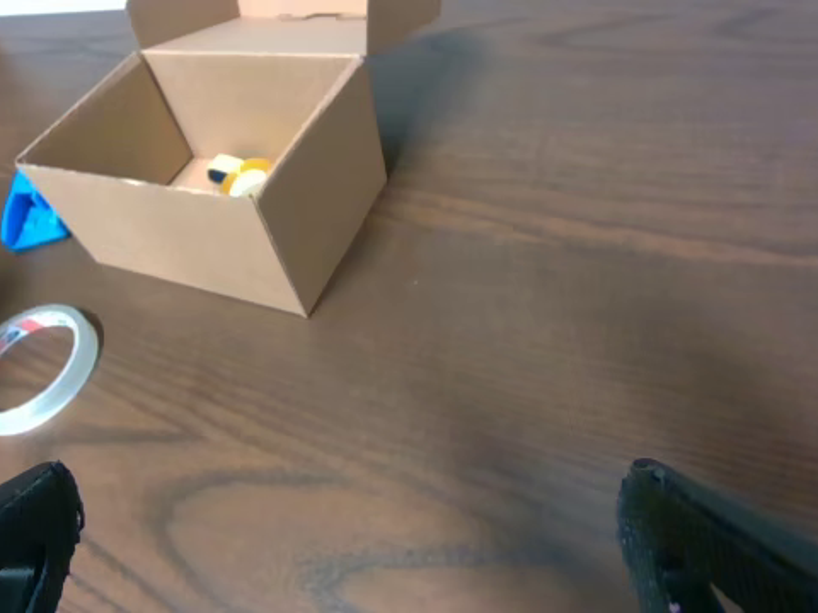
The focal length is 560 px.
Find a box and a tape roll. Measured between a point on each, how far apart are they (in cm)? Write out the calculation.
Box: at (241, 84), depth ≈ 39.9 cm
Tape roll: at (11, 423), depth ≈ 34.0 cm
Offset across the image ≈ 26.8 cm
Depth offset = 39.9 − 34.0 = 5.9 cm
Total distance = √(offset across the image² + depth offset²) = √(26.8² + 5.9²) = 27.4 cm
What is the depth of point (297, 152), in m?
0.30
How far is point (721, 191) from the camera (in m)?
0.34
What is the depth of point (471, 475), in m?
0.27
